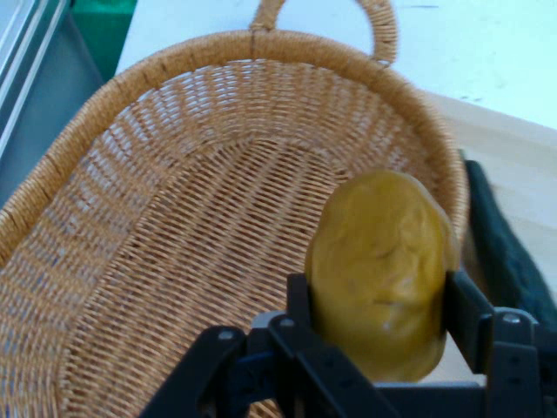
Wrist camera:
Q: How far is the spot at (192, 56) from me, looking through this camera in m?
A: Roughly 0.390 metres.
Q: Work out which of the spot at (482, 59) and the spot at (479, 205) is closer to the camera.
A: The spot at (479, 205).
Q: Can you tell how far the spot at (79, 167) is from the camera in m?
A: Roughly 0.367 metres.
